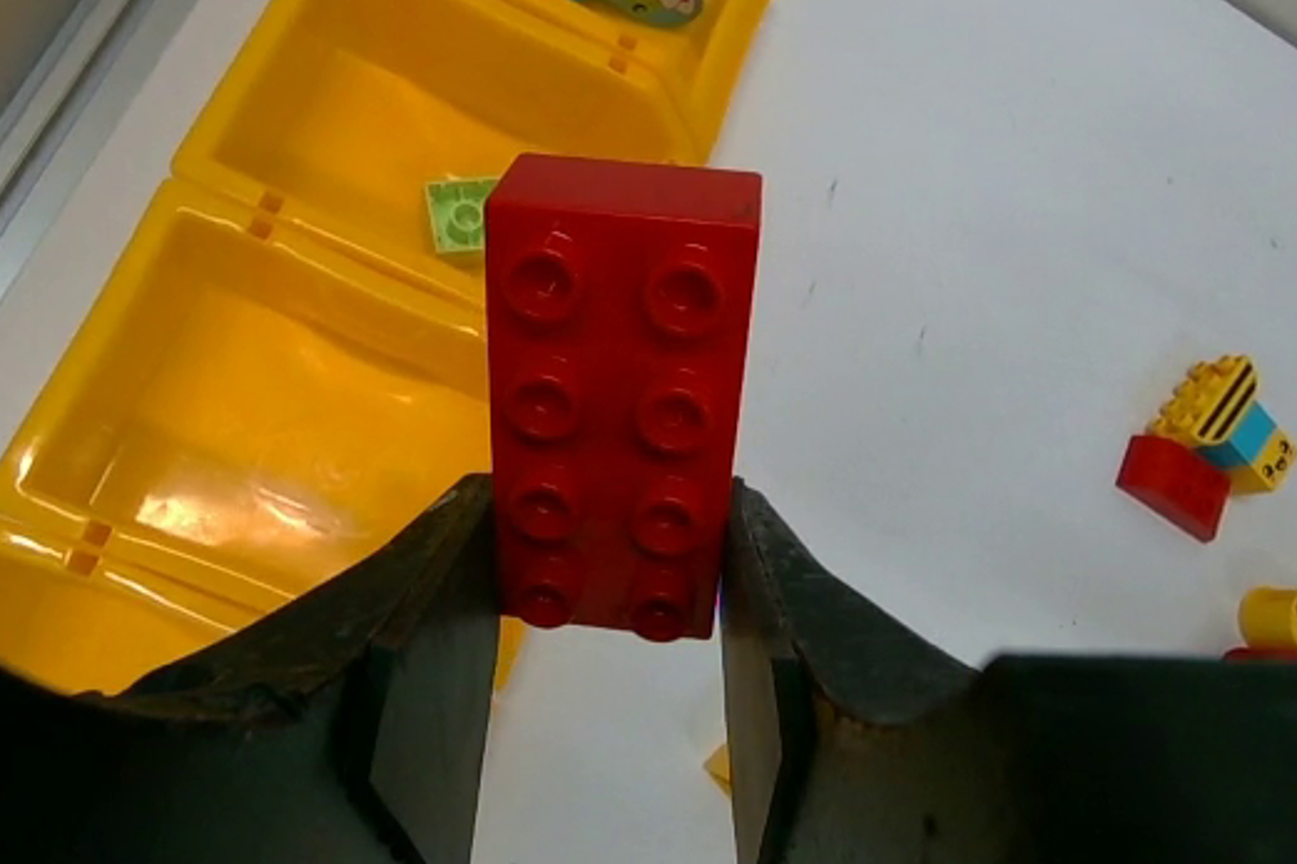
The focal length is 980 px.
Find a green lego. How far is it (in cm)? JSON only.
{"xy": [454, 197], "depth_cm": 41.3}
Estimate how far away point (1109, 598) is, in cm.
49.8
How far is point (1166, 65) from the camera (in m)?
0.590
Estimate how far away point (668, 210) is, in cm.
11.0
